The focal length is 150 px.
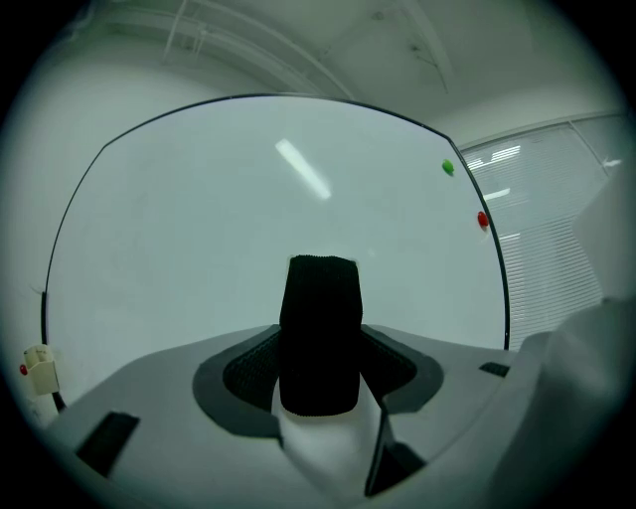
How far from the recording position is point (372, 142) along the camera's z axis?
0.199 metres

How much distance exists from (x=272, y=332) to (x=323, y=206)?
4.88 inches

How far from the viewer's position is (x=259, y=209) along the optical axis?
0.143 m

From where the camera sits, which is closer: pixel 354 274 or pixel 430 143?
pixel 354 274

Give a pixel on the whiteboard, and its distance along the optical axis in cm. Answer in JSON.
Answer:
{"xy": [189, 230], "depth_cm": 12.7}

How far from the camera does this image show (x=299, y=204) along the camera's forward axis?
15.0cm

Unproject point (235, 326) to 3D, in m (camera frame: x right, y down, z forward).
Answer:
(-0.072, 0.062, 0.109)

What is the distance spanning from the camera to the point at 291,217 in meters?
0.144

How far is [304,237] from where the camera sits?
0.459 ft

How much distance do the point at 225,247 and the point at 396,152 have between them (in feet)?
0.899

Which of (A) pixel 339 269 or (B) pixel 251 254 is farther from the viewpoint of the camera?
(B) pixel 251 254

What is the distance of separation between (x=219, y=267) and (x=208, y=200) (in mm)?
81

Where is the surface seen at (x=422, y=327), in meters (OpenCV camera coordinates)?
(0.105, 0.077, 0.127)

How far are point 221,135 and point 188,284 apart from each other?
222mm

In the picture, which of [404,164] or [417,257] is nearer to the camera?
[417,257]

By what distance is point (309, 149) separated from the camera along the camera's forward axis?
176mm

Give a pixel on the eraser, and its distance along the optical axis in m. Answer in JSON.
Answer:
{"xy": [321, 334], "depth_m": 0.086}

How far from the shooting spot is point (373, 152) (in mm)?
191

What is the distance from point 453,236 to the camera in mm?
168
